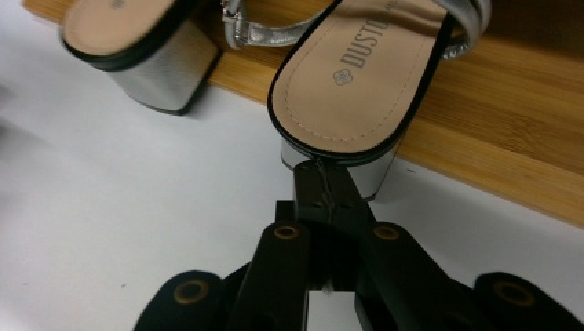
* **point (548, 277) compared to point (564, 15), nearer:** Point (548, 277).
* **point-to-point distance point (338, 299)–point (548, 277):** 9.3 cm.
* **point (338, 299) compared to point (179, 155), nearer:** Point (338, 299).
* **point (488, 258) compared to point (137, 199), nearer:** Point (488, 258).
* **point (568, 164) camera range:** 13.3 cm.
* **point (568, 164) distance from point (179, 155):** 19.9 cm.
